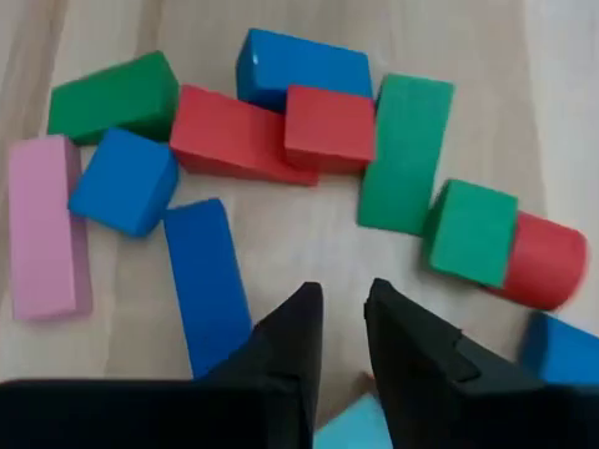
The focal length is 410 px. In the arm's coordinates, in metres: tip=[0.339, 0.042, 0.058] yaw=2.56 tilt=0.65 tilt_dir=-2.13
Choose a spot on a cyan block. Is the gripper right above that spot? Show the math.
Cyan block: pixel (358, 425)
Where the gripper would land: (337, 314)
Error right in the image ≈ 0.006 m
Error up in the image ≈ -0.040 m
Image right, in the arm's axes = (cos(yaw), sin(yaw)) = (cos(2.56), sin(2.56)) = (-0.836, 0.549)
Image up, in the arm's axes = (-sin(yaw), cos(yaw)) = (-0.549, -0.836)
Move = error right × image right + error up × image up = 0.006 × (-0.836, 0.549) + (-0.040) × (-0.549, -0.836) = (0.017, 0.037) m
New position = tip + move = (0.339, 0.042) + (0.017, 0.037) = (0.356, 0.079) m
Distance to move = √(0.017² + 0.037²) = 0.041 m
Lined up (within 0.02 m)? 0.041 ≥ 0.02, so no
